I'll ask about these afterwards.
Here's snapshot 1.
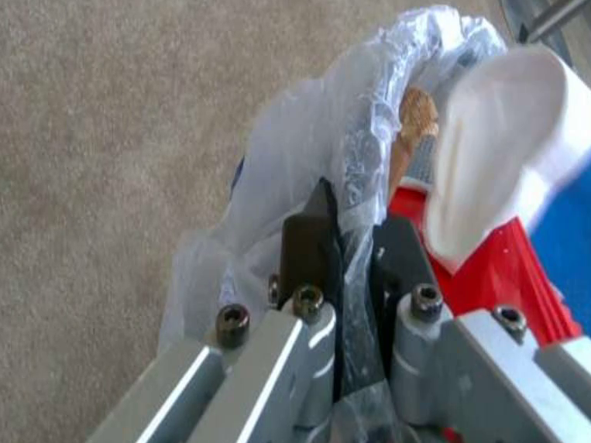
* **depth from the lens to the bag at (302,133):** 14.6 cm
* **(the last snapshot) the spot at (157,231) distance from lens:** 46.2 cm
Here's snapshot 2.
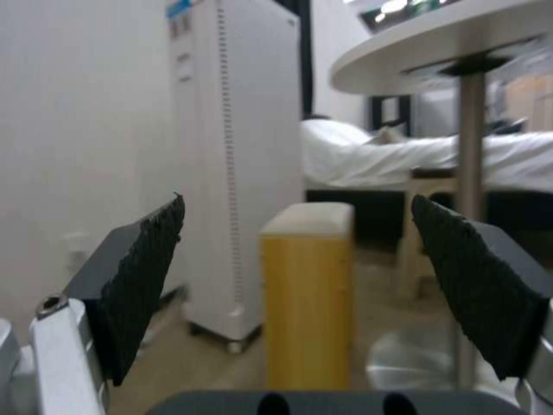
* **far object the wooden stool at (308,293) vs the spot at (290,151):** the spot at (290,151)
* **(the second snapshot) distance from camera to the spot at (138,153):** 132.6 cm
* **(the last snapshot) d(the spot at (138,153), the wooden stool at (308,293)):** 100.2 cm
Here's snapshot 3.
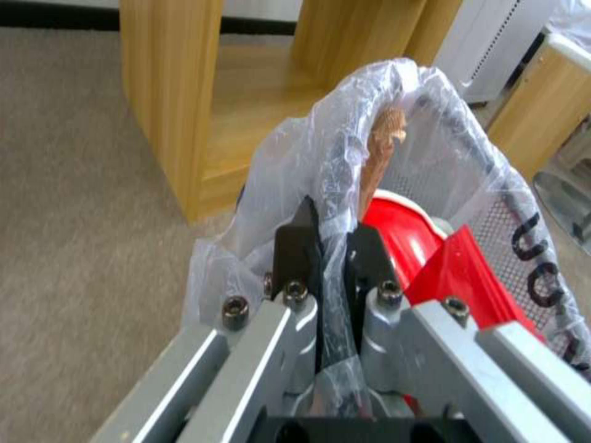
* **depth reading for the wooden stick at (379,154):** 15.0 cm
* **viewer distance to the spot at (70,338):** 44.4 cm
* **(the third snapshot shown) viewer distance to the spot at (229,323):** 9.0 cm
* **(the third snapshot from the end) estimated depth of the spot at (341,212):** 11.3 cm
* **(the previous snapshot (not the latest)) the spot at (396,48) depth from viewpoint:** 59.3 cm
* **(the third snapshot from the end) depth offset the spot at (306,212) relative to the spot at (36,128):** -29.0 cm
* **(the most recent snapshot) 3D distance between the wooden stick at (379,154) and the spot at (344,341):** 7.8 cm
